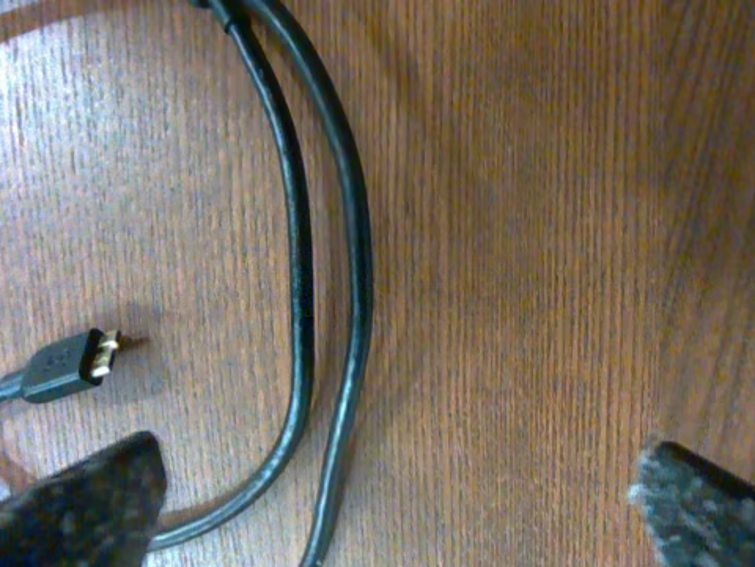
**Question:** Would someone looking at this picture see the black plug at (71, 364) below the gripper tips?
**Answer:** No.

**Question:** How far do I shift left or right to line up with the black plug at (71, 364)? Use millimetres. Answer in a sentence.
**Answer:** For the fingers to line up with the black plug at (71, 364), the hand should shift 90 millimetres to the left.

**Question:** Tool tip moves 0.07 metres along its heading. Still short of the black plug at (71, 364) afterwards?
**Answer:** no

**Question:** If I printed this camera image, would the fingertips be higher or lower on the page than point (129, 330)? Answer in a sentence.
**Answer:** The fingertips are lower in the camera image.

